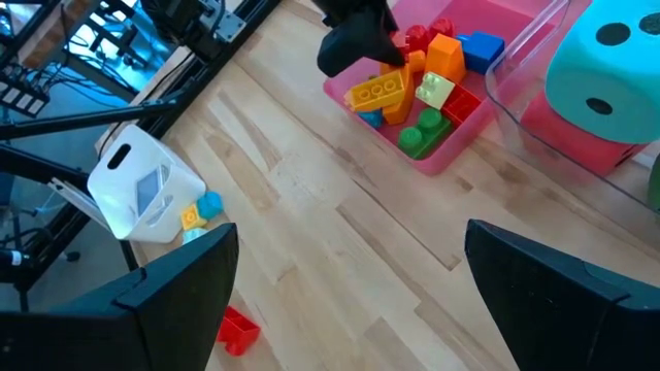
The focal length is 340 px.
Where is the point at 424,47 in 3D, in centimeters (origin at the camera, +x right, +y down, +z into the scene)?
(12.5, -18.0, 43.8)

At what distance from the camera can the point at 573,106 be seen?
0.822ft

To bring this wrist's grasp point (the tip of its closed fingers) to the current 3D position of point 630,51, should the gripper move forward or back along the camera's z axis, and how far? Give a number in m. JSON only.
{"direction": "forward", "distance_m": 0.091}

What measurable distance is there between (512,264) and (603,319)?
0.086 feet

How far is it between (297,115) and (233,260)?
452 mm

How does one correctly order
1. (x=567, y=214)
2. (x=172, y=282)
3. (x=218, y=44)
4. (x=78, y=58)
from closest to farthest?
(x=172, y=282), (x=567, y=214), (x=218, y=44), (x=78, y=58)

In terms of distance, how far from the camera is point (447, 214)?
1.239 ft

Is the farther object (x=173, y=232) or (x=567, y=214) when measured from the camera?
(x=173, y=232)

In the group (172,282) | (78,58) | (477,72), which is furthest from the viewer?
(78,58)

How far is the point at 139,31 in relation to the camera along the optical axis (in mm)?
2684

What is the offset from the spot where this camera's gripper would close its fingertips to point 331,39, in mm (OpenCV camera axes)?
(-8, -161, 219)

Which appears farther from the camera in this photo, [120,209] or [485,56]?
[120,209]

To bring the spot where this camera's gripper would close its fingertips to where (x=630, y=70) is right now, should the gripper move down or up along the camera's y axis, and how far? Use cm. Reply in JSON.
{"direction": "up", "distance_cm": 8.6}

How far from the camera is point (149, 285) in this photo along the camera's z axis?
6.5cm

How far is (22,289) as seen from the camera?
69.4cm

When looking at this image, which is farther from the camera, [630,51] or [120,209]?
[120,209]

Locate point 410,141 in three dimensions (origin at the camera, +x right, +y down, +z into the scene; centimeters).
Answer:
(9.4, -5.0, 38.5)

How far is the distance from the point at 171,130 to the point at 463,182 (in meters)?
0.565

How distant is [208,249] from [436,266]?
32.4cm

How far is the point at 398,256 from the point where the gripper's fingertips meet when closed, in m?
0.293

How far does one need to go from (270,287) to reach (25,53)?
1.522 m

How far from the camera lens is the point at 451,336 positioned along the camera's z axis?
1.099 feet

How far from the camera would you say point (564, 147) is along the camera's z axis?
0.287m

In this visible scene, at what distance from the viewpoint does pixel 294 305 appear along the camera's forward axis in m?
0.423

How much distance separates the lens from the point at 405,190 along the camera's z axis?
0.409 meters

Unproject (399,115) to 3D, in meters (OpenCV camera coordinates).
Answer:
(0.090, -0.087, 0.423)

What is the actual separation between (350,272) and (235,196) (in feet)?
0.763
